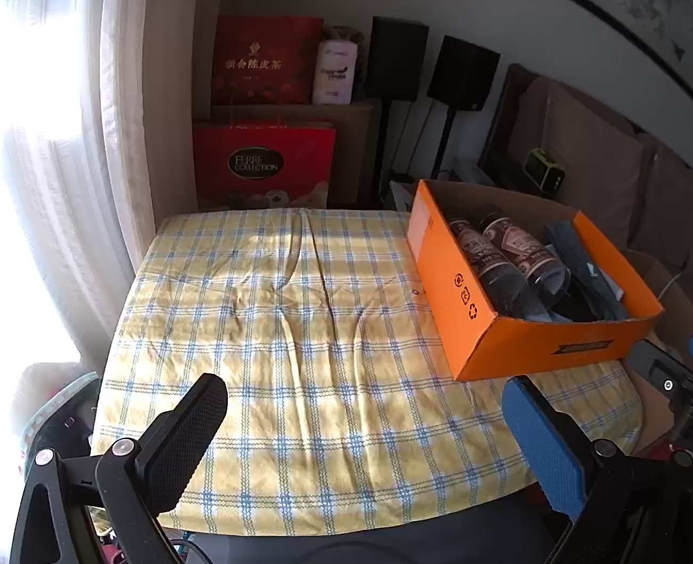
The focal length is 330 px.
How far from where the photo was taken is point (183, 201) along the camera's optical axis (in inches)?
20.50

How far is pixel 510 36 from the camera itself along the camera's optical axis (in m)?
0.81

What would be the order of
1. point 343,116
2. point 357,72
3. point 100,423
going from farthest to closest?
1. point 357,72
2. point 343,116
3. point 100,423

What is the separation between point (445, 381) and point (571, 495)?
24.3 cm

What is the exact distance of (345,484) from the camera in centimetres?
20.8

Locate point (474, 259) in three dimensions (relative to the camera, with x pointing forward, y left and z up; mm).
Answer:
(315, -129, 23)

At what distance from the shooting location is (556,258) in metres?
0.30

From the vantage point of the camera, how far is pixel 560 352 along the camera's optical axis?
0.899ft

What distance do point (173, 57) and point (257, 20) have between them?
0.26m

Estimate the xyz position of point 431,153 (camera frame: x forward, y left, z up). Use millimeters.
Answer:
(1096, -304, 464)

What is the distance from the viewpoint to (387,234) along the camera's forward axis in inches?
17.97

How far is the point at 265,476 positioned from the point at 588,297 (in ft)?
1.39

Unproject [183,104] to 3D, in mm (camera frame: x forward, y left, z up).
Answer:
(424, 265, 281)

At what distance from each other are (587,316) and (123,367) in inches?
20.03

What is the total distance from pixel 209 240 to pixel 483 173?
95.7 centimetres

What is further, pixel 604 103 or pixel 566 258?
pixel 604 103

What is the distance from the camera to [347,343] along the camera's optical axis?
1.017 feet

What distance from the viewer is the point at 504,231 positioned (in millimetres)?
355

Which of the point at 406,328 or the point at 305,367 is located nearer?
the point at 305,367

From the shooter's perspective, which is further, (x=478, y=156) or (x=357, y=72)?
(x=478, y=156)

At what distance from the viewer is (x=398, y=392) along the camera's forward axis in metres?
0.28

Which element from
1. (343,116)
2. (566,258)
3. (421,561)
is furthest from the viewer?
(343,116)

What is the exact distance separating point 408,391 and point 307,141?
53.0cm
